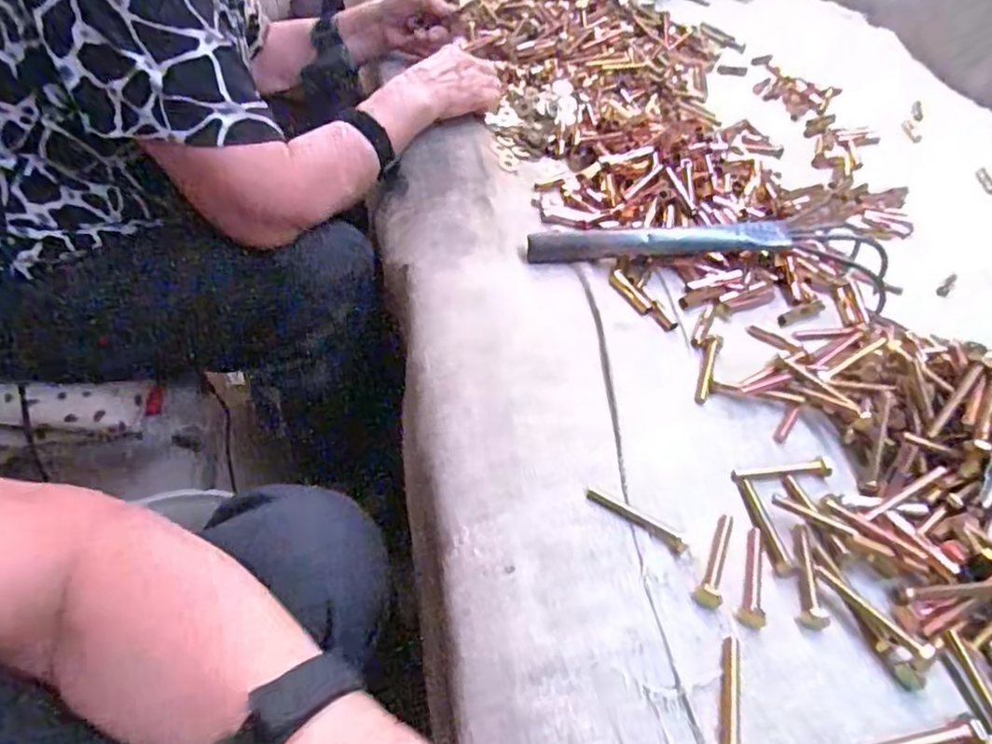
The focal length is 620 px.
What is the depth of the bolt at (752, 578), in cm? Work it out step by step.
Opposite edges: (753, 526), (753, 628)
Actual size ~ 5.9 cm
Size in the image = 628 - 526 = 102 px
Depth = focal length * actual size / size in the image = 620 * 5.9 / 102 = 35.9 cm
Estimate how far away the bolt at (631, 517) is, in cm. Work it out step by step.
Opposite edges: (588, 488), (686, 549)
Actual size ~ 7.0 cm
Size in the image = sqrt((686 - 588)**2 + (549 - 488)**2) = 115 px
Depth = focal length * actual size / size in the image = 620 * 7.0 / 115 = 37.7 cm
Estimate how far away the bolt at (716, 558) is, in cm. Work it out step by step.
Opposite edges: (731, 516), (702, 607)
Actual size ~ 5.6 cm
Size in the image = sqrt((731 - 702)**2 + (607 - 516)**2) = 96 px
Depth = focal length * actual size / size in the image = 620 * 5.6 / 96 = 36.2 cm
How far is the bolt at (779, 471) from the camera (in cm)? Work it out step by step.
Opposite edges: (731, 472), (833, 467)
Actual size ~ 6.8 cm
Size in the image = sqrt((833 - 731)**2 + (472 - 467)**2) = 102 px
Depth = focal length * actual size / size in the image = 620 * 6.8 / 102 = 41.3 cm
